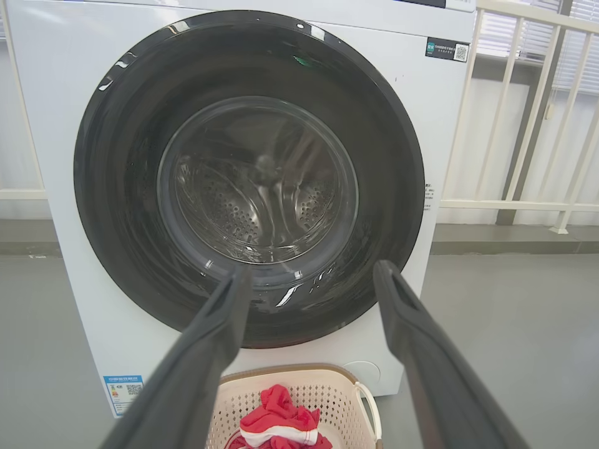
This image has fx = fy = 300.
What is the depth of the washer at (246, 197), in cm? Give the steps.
True size ≈ 58.9 cm
Edges: (48, 197), (439, 197)
Size in the image = 439 − 48 = 391 px
Depth = focal length × true size / size in the image = 300 × 58.9 / 391 = 45.2 cm
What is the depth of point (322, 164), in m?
0.47
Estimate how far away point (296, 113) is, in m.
0.42
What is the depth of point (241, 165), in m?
0.47
